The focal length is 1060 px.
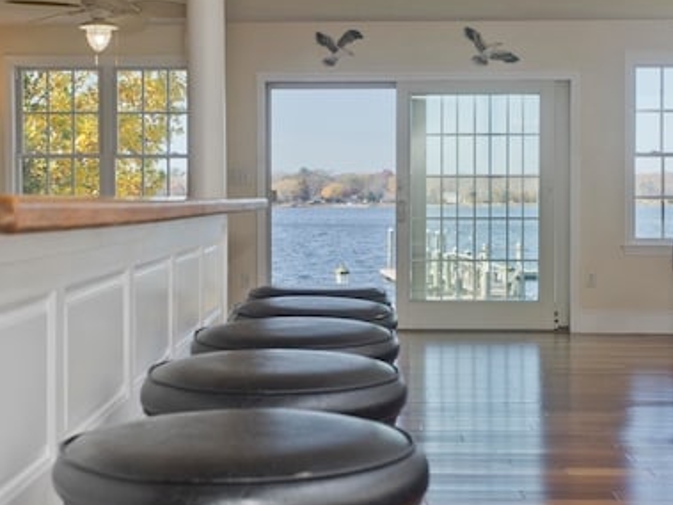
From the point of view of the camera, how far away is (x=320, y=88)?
8.33 meters

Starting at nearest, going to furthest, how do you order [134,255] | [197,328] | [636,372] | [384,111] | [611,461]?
1. [134,255]
2. [197,328]
3. [611,461]
4. [636,372]
5. [384,111]

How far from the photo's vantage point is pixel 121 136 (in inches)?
321

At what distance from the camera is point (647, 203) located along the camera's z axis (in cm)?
824

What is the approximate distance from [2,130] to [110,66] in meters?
0.97

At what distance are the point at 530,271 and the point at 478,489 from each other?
459cm

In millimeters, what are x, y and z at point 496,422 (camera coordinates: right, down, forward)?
(730, 776, 4926)

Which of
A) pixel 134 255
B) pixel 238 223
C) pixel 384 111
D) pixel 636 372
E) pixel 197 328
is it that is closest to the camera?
pixel 134 255

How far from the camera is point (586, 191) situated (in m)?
8.16

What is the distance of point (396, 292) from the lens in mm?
8175

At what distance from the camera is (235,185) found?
8.13 metres

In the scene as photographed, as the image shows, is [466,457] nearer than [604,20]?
Yes

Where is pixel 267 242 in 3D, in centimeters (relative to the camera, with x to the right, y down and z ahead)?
(-53, -7, 809)

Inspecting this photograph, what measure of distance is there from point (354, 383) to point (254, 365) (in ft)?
0.61

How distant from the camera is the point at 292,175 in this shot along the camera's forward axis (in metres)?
13.7

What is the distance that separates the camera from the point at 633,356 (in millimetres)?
6985

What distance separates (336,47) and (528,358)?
2.80 metres

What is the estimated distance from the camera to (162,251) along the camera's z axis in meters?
2.28

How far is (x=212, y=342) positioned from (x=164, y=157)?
6.26m

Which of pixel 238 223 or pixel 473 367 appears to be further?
pixel 238 223

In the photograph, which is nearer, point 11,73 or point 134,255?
point 134,255

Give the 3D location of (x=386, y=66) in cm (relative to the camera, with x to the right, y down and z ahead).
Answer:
(38, -142, 810)

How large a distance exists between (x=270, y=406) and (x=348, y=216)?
14.6 metres
